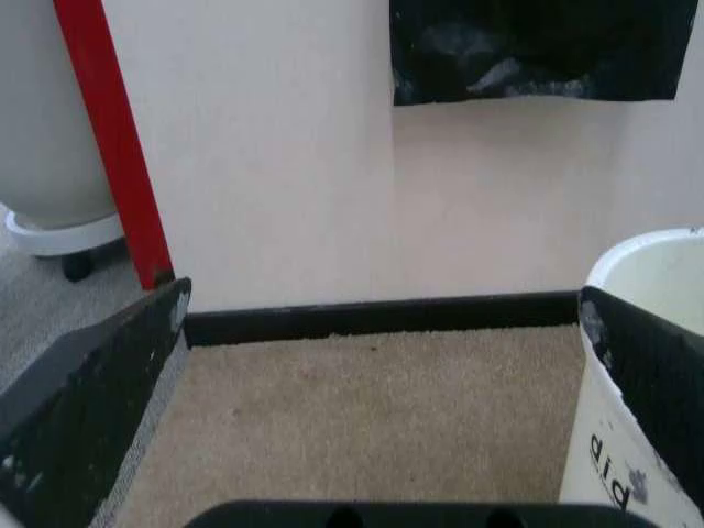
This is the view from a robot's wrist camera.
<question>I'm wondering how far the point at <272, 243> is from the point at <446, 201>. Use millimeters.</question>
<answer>Approx. 278 millimeters</answer>
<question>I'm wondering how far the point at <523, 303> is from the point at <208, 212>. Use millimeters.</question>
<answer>Approx. 531 millimeters</answer>
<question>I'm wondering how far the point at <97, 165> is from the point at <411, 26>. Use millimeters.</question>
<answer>Approx. 705 millimeters</answer>
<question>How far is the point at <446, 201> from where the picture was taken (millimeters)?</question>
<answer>Approx. 543 millimeters</answer>
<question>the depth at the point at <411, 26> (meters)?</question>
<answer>Approx. 0.414 meters</answer>
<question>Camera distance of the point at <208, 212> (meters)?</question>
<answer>Approx. 0.556 meters</answer>
